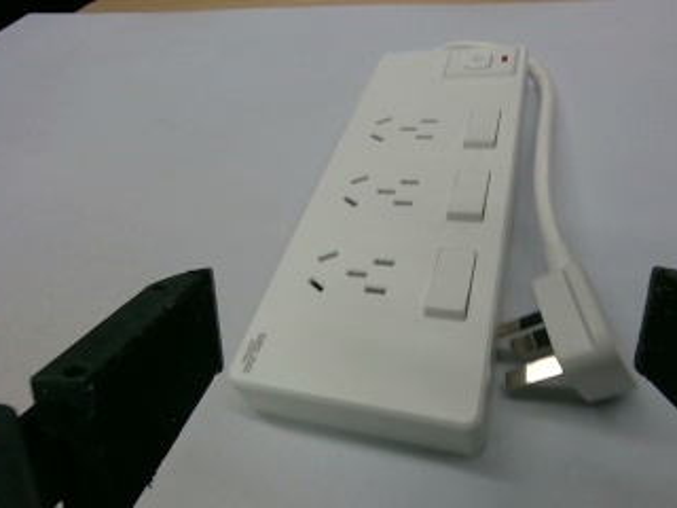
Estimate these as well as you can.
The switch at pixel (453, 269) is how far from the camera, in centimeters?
16.5

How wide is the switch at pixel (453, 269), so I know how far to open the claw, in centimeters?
1.3

